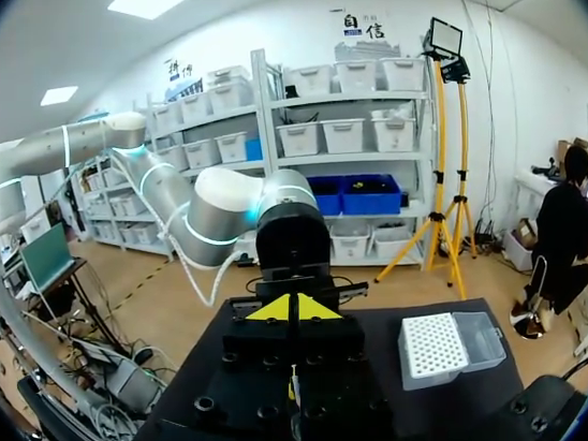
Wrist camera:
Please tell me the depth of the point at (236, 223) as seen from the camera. 1.1ft.
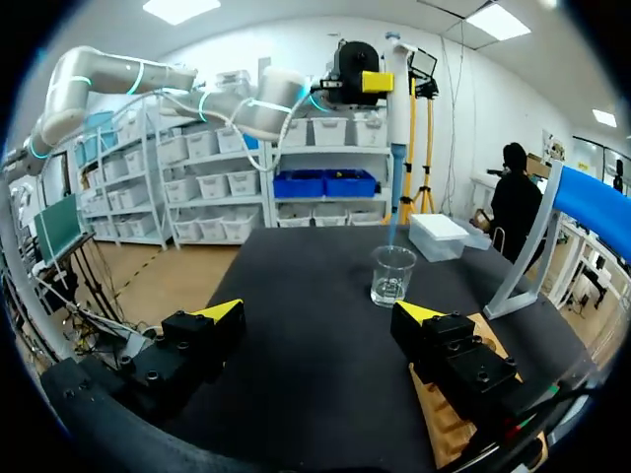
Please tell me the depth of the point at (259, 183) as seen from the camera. 6.0ft.
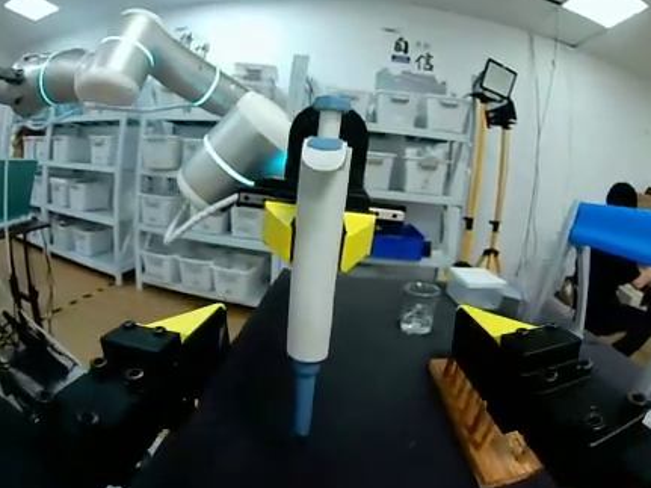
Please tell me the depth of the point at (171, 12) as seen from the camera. 7.5ft.
